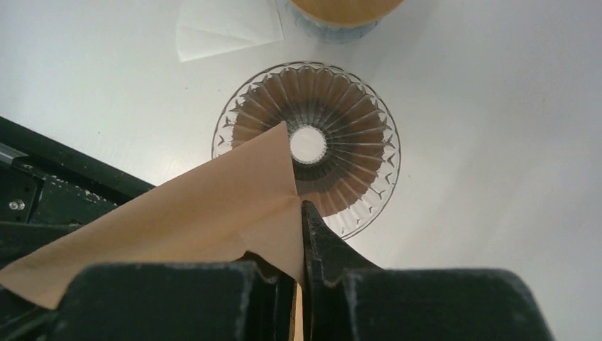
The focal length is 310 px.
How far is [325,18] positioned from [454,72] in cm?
18.2

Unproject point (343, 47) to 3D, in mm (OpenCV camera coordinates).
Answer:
(44, -134, 331)

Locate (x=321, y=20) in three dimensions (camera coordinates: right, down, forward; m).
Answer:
(0.013, -0.113, 0.229)

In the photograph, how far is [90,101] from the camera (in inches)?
13.75

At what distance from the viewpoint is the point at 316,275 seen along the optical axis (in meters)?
0.065

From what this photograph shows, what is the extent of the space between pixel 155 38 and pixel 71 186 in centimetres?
20.5

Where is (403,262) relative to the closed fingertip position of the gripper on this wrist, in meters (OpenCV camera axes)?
(0.125, 0.096, 0.226)

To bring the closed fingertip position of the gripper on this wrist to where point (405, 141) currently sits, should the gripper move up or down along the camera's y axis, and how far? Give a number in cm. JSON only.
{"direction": "up", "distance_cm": 5.0}

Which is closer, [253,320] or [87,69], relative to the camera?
[253,320]

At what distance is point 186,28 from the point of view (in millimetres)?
332

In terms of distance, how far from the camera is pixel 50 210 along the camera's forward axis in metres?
0.370

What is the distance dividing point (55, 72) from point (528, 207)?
56.9 centimetres

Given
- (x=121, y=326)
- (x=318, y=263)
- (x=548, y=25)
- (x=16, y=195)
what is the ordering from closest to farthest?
(x=121, y=326) < (x=318, y=263) < (x=548, y=25) < (x=16, y=195)

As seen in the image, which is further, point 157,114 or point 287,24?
point 157,114

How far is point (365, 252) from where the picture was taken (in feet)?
1.229

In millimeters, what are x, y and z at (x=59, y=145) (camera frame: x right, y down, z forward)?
(-291, -29, 362)

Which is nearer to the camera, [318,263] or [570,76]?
[318,263]

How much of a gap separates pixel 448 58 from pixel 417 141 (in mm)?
94

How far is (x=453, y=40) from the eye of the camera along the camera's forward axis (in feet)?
1.072

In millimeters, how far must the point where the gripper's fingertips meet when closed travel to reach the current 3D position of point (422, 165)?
247

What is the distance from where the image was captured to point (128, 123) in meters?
0.353

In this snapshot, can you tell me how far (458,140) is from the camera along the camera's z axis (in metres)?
0.346

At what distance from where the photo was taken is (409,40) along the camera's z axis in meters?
0.328

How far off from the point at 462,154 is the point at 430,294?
0.361 meters

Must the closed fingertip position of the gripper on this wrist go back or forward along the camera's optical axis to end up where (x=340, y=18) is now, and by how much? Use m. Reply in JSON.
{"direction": "forward", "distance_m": 0.078}

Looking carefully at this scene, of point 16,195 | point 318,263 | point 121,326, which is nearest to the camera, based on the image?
point 121,326

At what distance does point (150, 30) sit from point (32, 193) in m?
0.242
